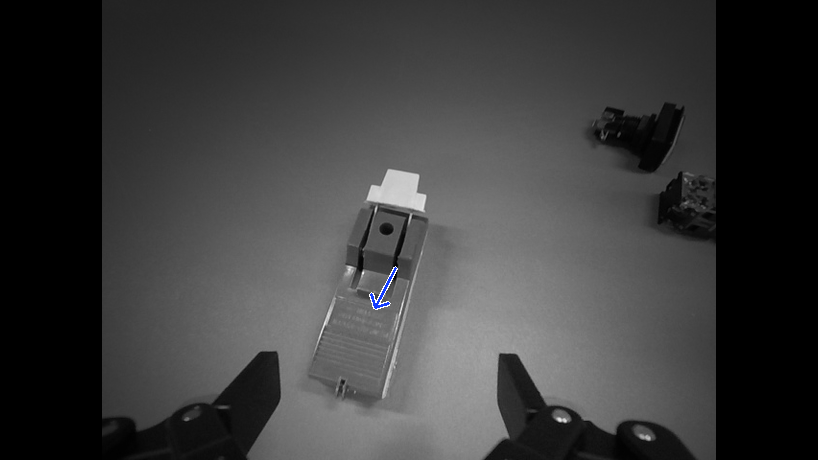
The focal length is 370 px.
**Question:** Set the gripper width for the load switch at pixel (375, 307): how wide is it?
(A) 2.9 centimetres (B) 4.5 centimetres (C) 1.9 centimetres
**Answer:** (B)

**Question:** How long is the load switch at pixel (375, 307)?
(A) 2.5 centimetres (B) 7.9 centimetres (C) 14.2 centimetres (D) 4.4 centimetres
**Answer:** (C)

